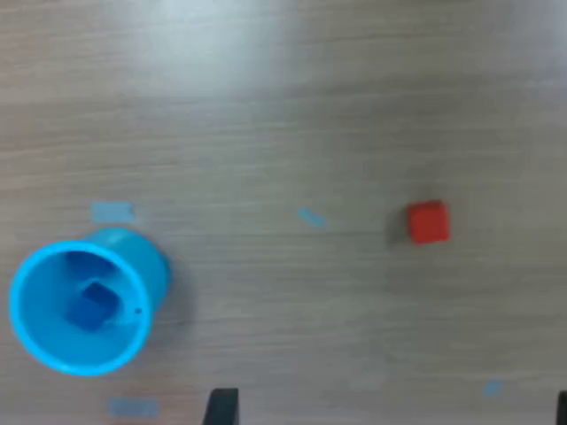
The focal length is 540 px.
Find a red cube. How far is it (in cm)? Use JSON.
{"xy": [428, 217], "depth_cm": 39.5}
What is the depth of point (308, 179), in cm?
41.9
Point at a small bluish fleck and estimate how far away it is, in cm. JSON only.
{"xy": [315, 220], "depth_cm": 42.7}
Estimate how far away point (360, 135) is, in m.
0.409
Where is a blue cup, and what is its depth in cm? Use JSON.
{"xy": [87, 296], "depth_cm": 42.4}
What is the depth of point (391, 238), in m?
0.427
